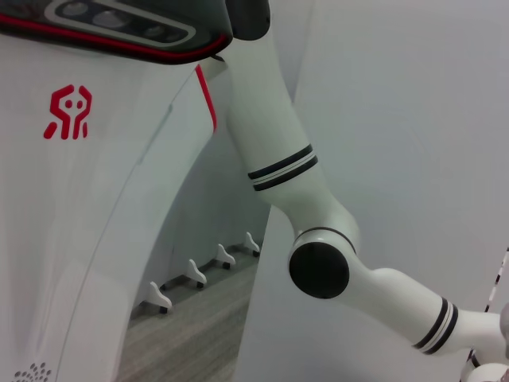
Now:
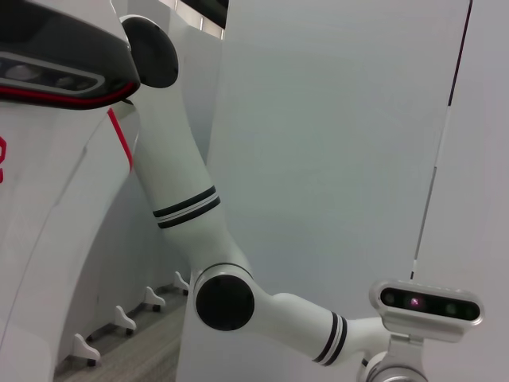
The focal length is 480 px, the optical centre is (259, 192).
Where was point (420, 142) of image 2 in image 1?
out of view
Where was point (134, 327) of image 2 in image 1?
[205, 281]
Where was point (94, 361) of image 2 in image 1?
[166, 309]
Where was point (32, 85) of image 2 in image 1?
[120, 34]
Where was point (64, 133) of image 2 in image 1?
[151, 88]
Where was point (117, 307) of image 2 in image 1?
[190, 261]
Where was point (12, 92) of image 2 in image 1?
[99, 41]
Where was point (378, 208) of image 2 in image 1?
[473, 190]
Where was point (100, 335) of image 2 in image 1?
[173, 285]
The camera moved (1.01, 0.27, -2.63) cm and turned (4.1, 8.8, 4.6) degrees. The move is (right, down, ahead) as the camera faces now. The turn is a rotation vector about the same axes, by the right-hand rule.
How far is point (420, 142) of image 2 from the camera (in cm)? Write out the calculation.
Match in image 1: out of view, so can't triangulate
Depth by eye ≈ 75.9 cm
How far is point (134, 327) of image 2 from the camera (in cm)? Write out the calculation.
Match in image 1: (205, 281)
Lens distortion: small
Without the rotation = (205, 281) rotated by (-4.1, -8.8, -4.6) degrees = (136, 328)
Disparity in x = 136 - 134 = 2 px, too small to triangulate
Depth by eye ≈ 275.2 cm
